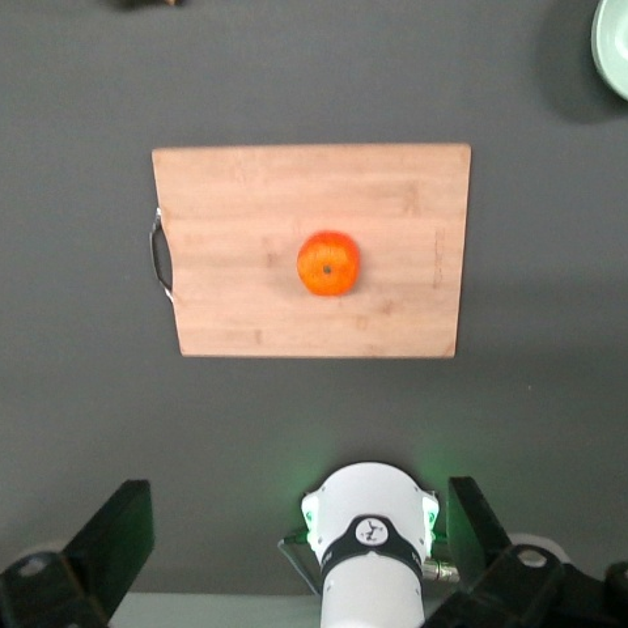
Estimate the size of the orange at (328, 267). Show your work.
Physical size ≈ 6.9 cm
Edge pixels: (328, 230), (328, 295)
Apparent size = 295 - 230 = 65 px
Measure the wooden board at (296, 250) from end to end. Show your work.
Physical size ≈ 32.3 cm
Edge pixels: (170, 250), (462, 250)
Apparent size = 462 - 170 = 292 px
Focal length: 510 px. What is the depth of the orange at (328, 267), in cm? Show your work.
Depth = focal length * physical size / apparent size = 510 * 6.9 / 65 = 54.1 cm
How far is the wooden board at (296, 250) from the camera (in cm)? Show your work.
Depth = focal length * physical size / apparent size = 510 * 32.3 / 292 = 56.4 cm
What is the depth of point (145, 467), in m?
0.69
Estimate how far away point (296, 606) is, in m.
0.76
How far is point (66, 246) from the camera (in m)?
0.58
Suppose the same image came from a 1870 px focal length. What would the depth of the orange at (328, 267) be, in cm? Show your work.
Depth = focal length * physical size / apparent size = 1870 * 6.9 / 65 = 198.5 cm
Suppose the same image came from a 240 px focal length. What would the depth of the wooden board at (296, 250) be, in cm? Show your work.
Depth = focal length * physical size / apparent size = 240 * 32.3 / 292 = 26.5 cm
